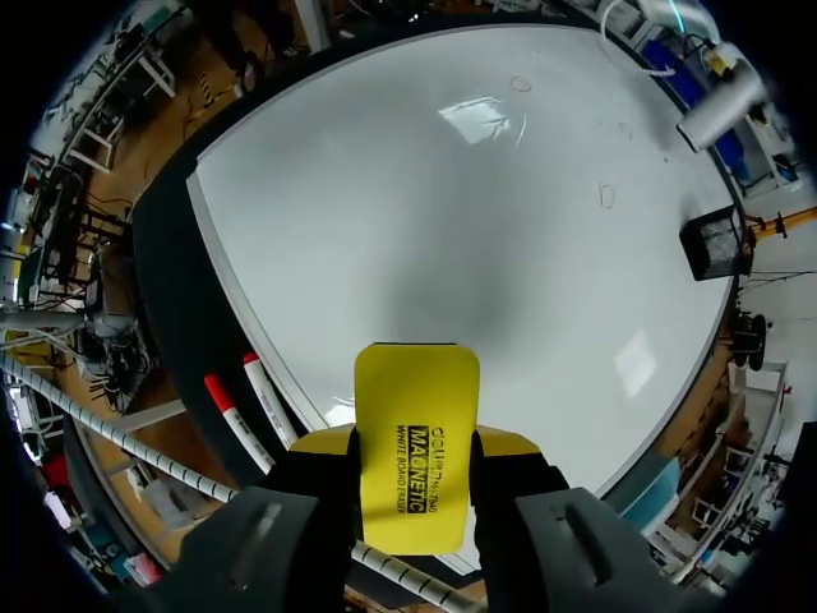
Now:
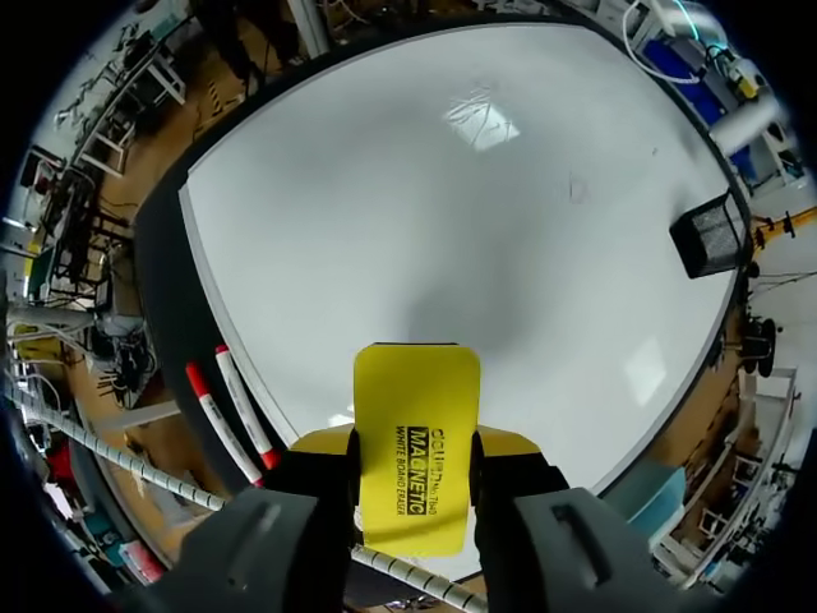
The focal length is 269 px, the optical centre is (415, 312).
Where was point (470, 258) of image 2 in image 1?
[503, 254]
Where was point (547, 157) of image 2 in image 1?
[563, 161]
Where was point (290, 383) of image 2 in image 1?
[328, 381]
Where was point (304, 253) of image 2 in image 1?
[339, 246]
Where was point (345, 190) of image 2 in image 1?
[378, 184]
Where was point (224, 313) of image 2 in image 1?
[246, 310]
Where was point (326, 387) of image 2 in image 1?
hidden
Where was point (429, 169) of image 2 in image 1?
[460, 167]
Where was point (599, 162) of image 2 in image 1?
[606, 167]
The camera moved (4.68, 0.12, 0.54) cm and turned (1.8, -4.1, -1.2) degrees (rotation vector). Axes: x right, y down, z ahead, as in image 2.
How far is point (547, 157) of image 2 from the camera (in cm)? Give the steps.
In image 1: (563, 161)
Lens distortion: too large to triangulate
Estimated depth: about 20.9 cm
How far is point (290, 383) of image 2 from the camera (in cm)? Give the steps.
In image 1: (328, 381)
Lens distortion: too large to triangulate
Estimated depth: about 19.9 cm
